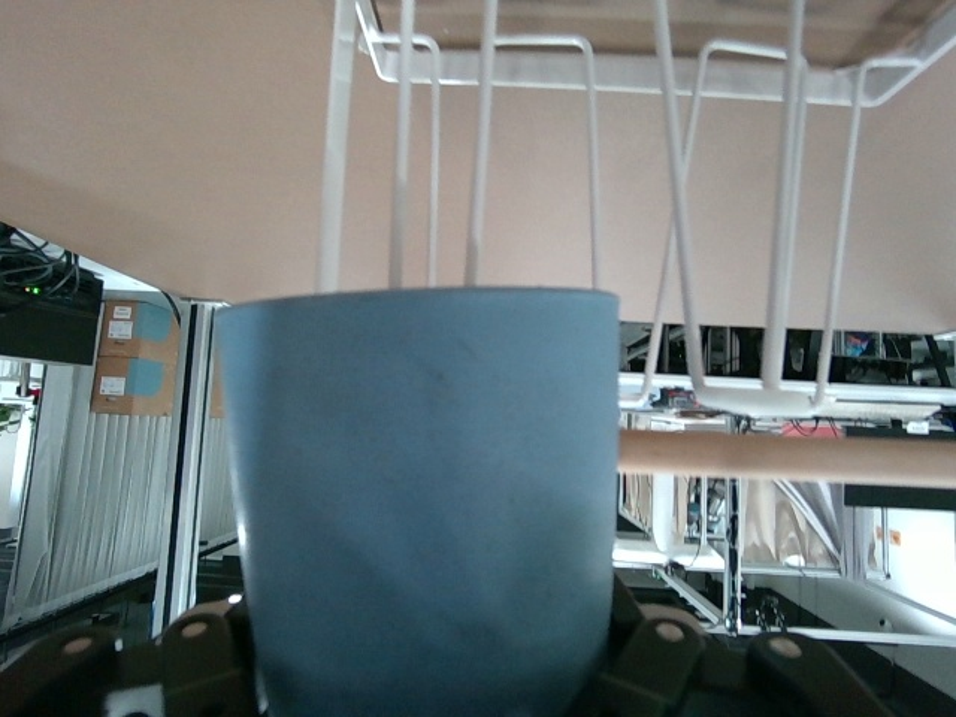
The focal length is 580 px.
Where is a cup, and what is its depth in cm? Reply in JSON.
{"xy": [426, 493], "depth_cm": 9.2}
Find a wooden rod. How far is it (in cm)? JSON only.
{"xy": [784, 456], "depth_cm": 17.1}
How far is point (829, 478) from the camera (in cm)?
17.2
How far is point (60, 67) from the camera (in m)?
0.289
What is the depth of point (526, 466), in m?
0.096
